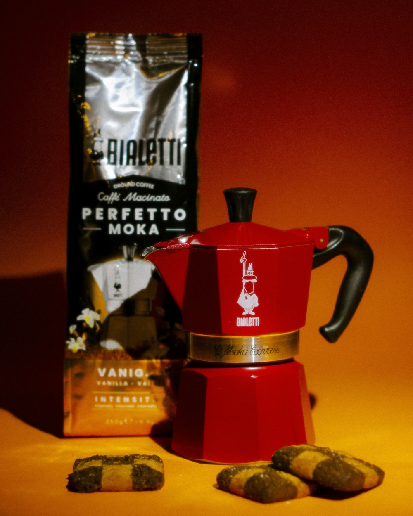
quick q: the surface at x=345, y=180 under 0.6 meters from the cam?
No

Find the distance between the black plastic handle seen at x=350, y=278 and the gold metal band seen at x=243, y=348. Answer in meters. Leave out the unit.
0.088

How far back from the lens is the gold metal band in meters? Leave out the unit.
0.597

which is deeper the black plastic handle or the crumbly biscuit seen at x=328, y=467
black plastic handle

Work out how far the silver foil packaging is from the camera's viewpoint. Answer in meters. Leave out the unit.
0.653

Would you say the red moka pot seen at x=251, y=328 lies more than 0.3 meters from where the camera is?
Yes

